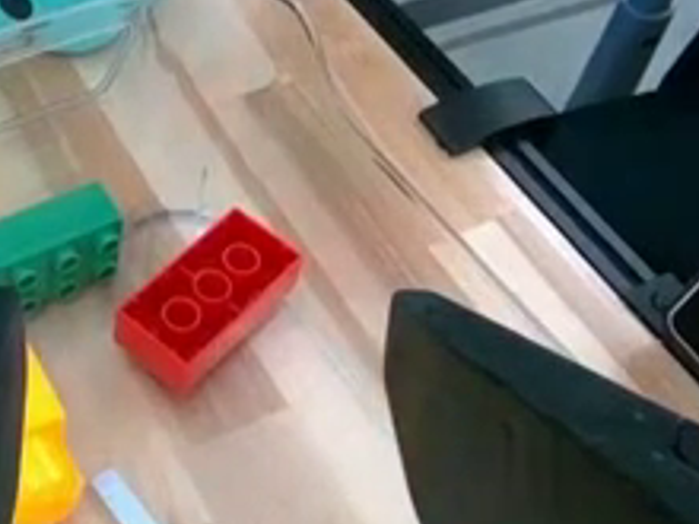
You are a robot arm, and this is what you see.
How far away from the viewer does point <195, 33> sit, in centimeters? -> ~46.8 centimeters
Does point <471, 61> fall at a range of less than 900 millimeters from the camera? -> no
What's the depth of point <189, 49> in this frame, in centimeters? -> ~46.1 centimeters
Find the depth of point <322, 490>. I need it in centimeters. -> ~35.1 centimeters
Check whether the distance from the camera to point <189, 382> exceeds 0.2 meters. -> yes
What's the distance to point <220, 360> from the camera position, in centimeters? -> ~36.9 centimeters
